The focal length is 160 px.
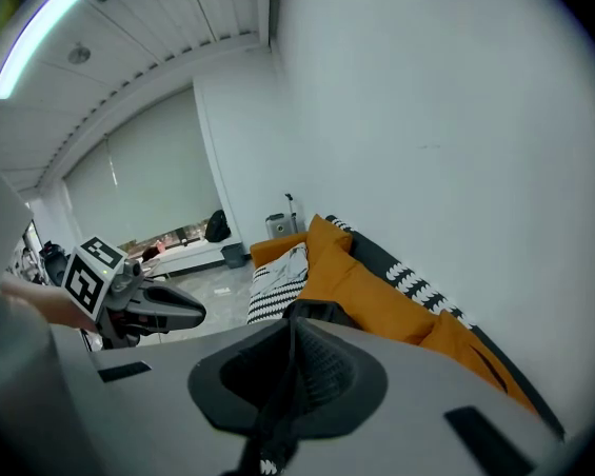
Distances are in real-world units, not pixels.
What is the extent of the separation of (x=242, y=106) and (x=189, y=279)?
2552mm

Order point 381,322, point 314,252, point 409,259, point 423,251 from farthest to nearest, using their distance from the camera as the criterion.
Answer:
point 314,252, point 409,259, point 423,251, point 381,322

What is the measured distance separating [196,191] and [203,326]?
1878 mm

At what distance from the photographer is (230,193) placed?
2011 mm

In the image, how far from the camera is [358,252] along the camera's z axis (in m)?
0.75

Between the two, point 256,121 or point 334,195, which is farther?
point 256,121

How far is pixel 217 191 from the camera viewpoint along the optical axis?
2167 mm

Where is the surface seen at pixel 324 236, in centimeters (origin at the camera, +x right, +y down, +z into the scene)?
(15.6, -0.9, 90.4)

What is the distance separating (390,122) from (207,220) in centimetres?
256.5

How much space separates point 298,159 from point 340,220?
1106 mm

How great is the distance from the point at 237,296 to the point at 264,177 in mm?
1509

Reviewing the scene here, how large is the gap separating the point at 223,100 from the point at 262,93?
51.3 centimetres

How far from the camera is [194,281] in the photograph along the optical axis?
6.664ft

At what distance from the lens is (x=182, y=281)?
6.809 ft

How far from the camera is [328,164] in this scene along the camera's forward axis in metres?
1.06

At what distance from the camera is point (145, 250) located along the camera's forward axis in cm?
217.9

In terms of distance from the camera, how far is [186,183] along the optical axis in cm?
204.0

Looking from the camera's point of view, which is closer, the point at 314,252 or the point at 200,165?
the point at 314,252

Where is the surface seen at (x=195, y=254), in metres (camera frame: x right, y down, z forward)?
(-1.583, 0.252, 2.212)

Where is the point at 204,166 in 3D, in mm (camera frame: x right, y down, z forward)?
(-1335, -1040, 2008)

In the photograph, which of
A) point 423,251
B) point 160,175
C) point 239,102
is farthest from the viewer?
point 160,175

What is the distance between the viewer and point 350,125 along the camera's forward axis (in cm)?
66.2

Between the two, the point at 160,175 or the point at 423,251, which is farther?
the point at 160,175
